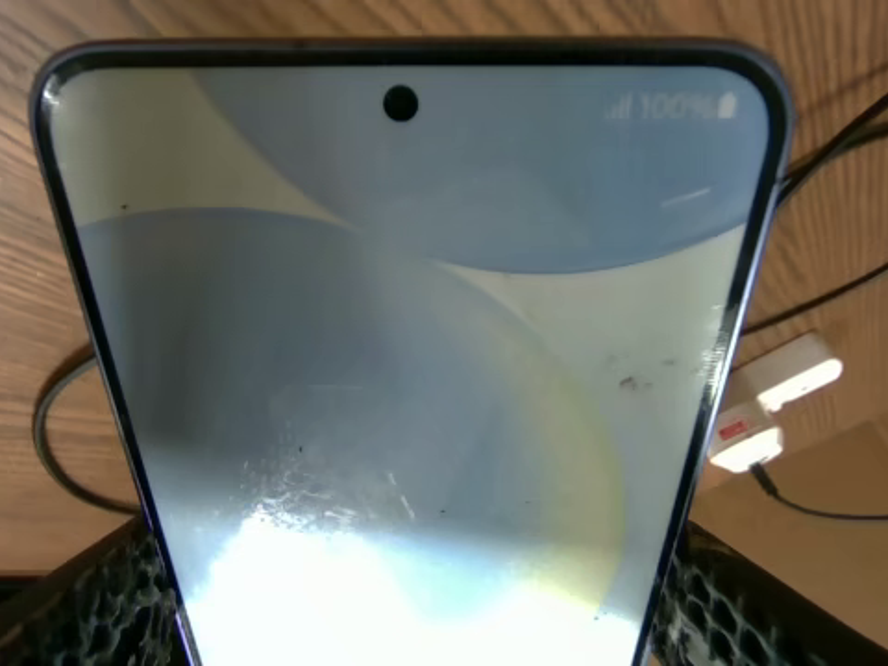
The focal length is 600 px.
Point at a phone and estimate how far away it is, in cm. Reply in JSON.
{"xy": [411, 237], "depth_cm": 6.2}
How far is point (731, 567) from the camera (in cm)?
7.5
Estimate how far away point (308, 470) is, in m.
0.079
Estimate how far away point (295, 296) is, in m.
0.066
